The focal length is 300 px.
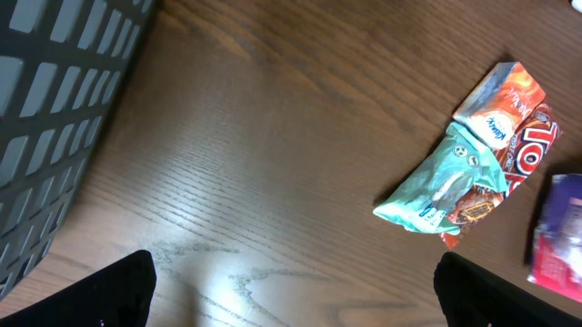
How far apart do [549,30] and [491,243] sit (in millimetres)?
241

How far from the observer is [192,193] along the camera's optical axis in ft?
0.955

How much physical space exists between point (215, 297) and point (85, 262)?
135mm

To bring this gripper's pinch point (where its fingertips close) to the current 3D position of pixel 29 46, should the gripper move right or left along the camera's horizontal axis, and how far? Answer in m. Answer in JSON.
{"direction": "left", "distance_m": 0.106}

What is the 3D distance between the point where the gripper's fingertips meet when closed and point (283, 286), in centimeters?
25.2

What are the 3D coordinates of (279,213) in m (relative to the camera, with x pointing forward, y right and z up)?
(0.307, -0.014, -0.052)

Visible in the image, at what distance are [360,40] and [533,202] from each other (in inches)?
11.06

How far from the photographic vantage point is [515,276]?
14.35 inches

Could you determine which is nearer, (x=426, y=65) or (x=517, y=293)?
(x=517, y=293)

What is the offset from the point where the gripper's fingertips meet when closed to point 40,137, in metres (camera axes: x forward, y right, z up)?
(0.063, -0.136, 0.048)

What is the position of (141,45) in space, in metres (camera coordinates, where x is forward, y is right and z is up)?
(0.259, -0.134, 0.105)

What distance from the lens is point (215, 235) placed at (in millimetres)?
303

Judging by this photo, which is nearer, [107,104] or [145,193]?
[107,104]

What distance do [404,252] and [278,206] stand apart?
0.156m

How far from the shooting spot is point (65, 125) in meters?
0.185

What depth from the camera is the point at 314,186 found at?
306mm

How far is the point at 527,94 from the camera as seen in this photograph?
280 millimetres

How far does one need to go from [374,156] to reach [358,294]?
0.533 ft

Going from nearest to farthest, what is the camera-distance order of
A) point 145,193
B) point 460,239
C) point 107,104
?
1. point 107,104
2. point 145,193
3. point 460,239

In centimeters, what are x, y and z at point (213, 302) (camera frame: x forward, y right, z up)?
(31.8, -8.6, -15.0)

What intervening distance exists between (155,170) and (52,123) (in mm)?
120

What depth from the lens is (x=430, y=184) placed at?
0.288m

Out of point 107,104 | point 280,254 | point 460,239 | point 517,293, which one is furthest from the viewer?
point 460,239

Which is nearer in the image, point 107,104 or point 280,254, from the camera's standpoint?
point 107,104

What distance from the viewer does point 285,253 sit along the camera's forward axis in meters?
0.318

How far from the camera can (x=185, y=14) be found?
258 mm

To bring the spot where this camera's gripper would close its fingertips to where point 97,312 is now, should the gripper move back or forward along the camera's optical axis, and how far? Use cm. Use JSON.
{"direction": "back", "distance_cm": 2.2}
